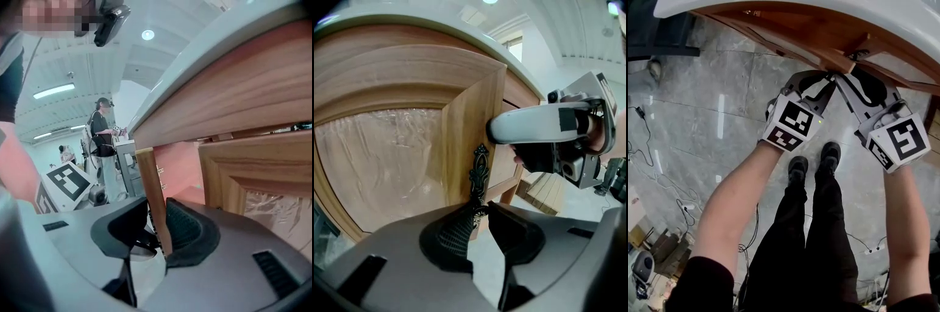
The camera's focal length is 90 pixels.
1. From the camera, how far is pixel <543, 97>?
0.230m
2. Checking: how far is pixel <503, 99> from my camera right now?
0.169m
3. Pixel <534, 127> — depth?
0.060m
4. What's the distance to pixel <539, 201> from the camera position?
0.626m
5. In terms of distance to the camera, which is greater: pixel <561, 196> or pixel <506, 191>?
pixel <561, 196>
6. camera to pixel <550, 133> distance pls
0.056m
